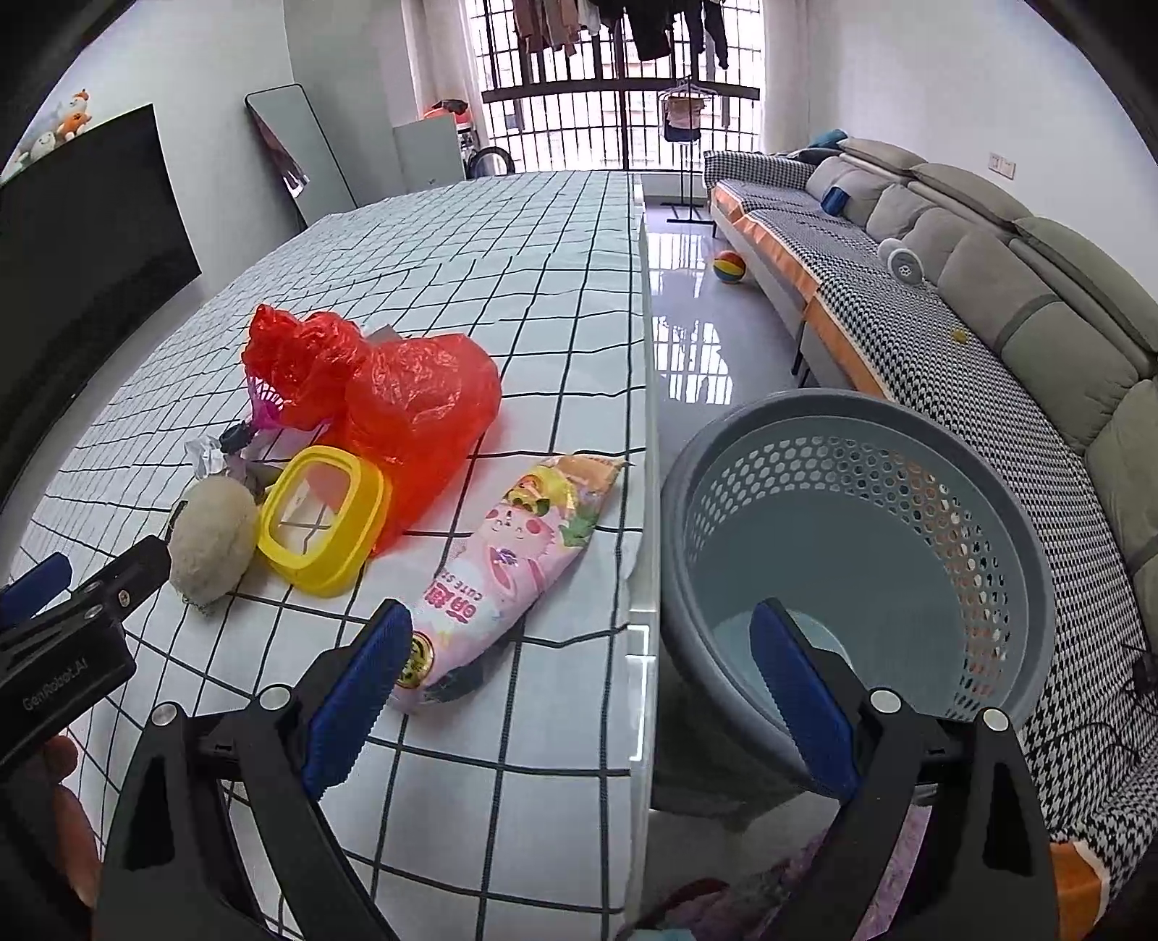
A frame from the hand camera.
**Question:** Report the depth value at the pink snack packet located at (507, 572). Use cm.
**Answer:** Approximately 14.7 centimeters.

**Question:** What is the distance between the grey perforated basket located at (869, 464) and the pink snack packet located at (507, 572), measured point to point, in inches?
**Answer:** About 11.6 inches, straight-line.

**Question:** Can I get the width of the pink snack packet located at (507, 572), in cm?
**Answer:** I'd say 3.2 centimeters.

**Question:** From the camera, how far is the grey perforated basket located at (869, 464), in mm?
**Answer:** 294 millimeters from the camera.

